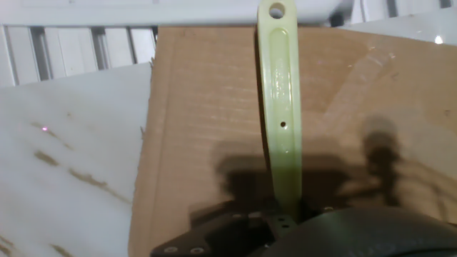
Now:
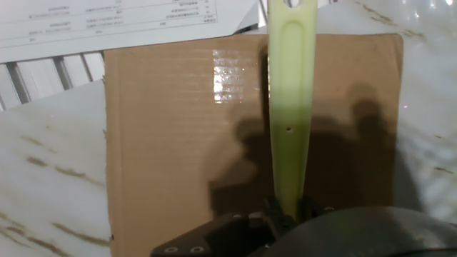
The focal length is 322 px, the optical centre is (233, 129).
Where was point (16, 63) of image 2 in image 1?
[44, 28]
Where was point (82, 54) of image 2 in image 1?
[129, 28]
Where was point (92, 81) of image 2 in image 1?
[136, 63]
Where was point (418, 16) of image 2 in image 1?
out of view
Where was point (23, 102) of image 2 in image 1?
[42, 78]
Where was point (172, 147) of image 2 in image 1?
[227, 161]
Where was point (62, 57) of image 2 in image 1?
[103, 29]
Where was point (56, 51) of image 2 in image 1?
[96, 20]
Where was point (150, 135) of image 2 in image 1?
[200, 142]
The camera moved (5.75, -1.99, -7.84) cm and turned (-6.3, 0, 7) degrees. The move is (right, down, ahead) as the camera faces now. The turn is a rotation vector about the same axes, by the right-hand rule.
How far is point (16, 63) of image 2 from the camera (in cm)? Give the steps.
Same point in image 1: (44, 28)
Lens distortion: small
Without the rotation = (44, 28) rotated by (6.3, 0, -7) degrees = (23, 13)
Shift in y = 13 - 63 = -50 px
Pixels from centre = 13 - 129 = -116 px
Depth = (focal length · move down - pixels from centre · move ahead) / shift = (322 · (-1.99) - (-116) · (-7.84)) / (-50) = (-640.78 - 909.44) / (-50) = -1550.22 / (-50) = 31.0 cm
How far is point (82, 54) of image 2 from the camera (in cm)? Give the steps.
Same point in image 1: (129, 28)
Lens distortion: small
Without the rotation = (129, 28) rotated by (6.3, 0, -7) degrees = (111, 2)
Shift in y = 2 - 54 = -52 px
Pixels from centre = 2 - 129 = -127 px
Depth = (focal length · move down - pixels from centre · move ahead) / shift = (322 · (-1.99) - (-127) · (-7.84)) / (-52) = (-640.78 - 995.68) / (-52) = -1636.46 / (-52) = 31.5 cm
